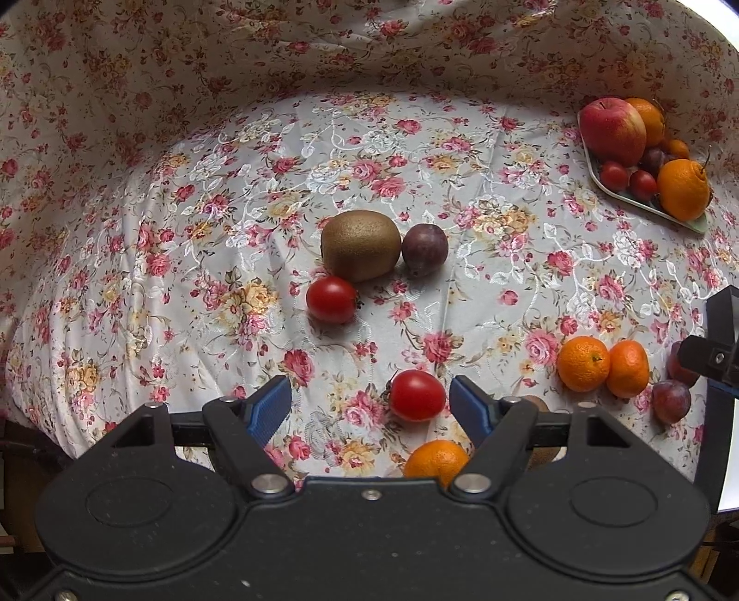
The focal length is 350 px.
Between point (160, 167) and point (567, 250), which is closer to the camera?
point (567, 250)

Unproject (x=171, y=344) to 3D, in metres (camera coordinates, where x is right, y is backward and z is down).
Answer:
(-0.165, -0.246, 0.035)

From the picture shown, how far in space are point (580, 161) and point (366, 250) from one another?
0.865 ft

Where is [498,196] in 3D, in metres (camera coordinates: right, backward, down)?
(0.111, -0.281, -0.092)

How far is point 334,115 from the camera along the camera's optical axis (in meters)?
0.33

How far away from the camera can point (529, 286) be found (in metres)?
0.25

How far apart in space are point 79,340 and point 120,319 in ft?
0.21

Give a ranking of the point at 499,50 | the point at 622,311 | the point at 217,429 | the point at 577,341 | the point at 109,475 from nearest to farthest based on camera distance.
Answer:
the point at 109,475, the point at 217,429, the point at 577,341, the point at 622,311, the point at 499,50

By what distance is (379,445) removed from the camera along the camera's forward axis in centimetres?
21.4

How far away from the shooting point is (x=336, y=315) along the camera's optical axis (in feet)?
0.75

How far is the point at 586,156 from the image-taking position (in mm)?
288

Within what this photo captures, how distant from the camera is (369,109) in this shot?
33.4cm

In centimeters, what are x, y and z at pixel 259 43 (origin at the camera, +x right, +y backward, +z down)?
(-13.0, -29.8, -29.5)

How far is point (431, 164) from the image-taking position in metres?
0.30

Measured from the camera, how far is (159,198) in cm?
29.2

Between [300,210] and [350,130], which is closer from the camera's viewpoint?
[300,210]

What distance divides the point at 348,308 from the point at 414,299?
0.167ft

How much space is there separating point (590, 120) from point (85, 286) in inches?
21.60

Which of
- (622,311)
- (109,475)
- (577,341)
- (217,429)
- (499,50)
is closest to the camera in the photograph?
(109,475)

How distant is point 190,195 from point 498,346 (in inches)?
12.56

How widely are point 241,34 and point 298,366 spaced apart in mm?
362

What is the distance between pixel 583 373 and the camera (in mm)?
195

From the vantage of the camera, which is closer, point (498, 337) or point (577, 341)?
point (577, 341)
